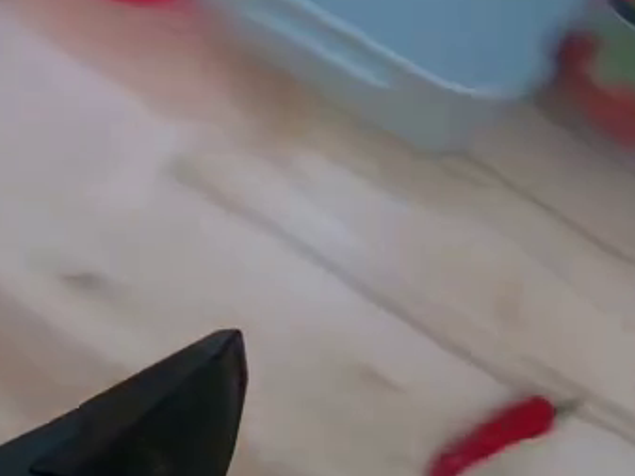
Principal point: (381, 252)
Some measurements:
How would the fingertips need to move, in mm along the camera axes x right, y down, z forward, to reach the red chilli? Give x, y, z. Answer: (42, 46, 126)
